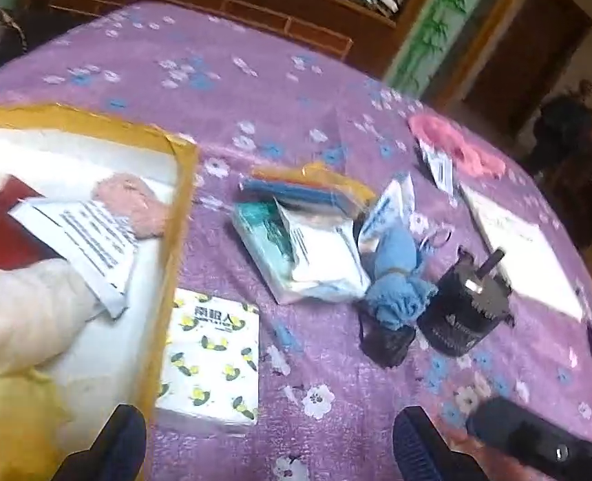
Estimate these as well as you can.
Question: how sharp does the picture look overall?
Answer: a bit soft and blurry

Question: is the tissue pack near [215, 360] closer than 0.08 m to the camera
Return a boolean.
Answer: false

Question: Figure out whether the point at [327, 95] or the blue cloth near [397, 271] is nearer the camera.
Answer: blue cloth near [397, 271]

Question: In this picture, how far from the camera is the black motor near [466, 305] in m? Round it. Just the number.
Answer: 0.28

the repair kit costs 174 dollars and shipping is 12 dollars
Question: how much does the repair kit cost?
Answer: the repair kit costs 174 dollars.

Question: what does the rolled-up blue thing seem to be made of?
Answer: soft cloth

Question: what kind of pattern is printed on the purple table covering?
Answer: floral

